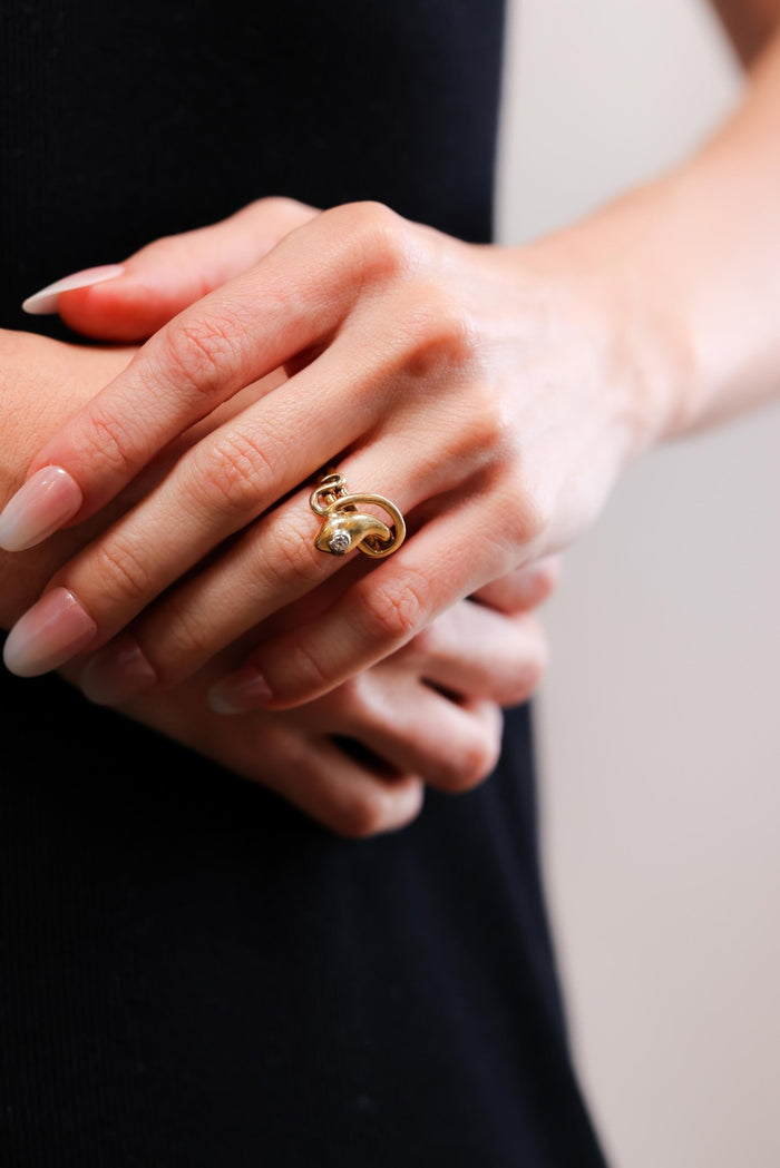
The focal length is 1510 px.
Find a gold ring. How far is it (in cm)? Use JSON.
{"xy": [353, 521], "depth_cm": 29.1}
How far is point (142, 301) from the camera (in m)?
0.314
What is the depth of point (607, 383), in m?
0.347
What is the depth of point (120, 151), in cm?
33.2
